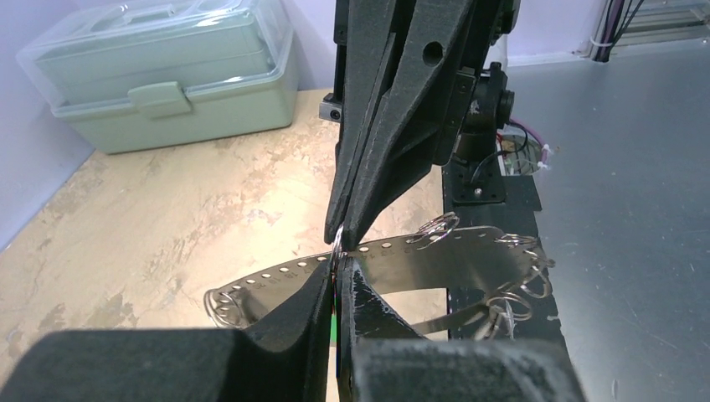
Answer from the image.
In this photo, of point (516, 106) and point (585, 303), the one closer to the camera is point (585, 303).
Point (578, 207) has a depth from the camera of 45 cm.
From the lens, point (409, 196) is about 52 cm away.
Looking at point (291, 79) and point (203, 216), what sits nearer the lens is point (203, 216).
By my estimate, point (105, 103) is 61 cm from the camera.
